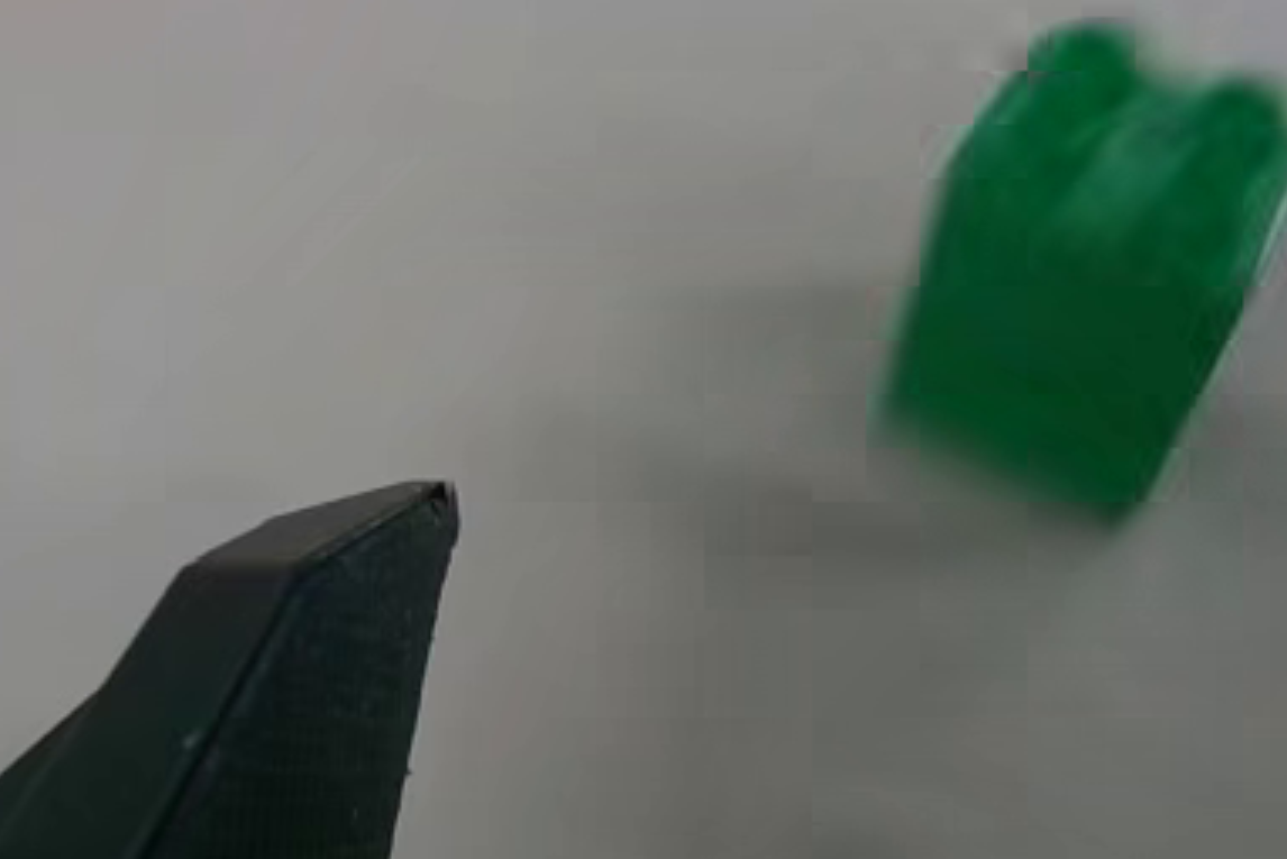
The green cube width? approx. 3.2 cm
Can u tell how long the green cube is approx. 4.8 cm
